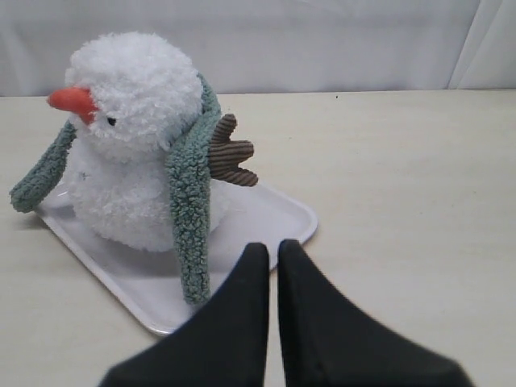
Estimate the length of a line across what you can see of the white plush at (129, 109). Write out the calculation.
Real span: about 16.9 cm
Edges: (103, 236), (145, 33)
Apparent span = sqrt((145 - 103)^2 + (236 - 33)^2) = 207 px
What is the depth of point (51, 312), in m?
0.325
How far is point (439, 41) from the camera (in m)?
0.673
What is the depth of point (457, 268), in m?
0.365
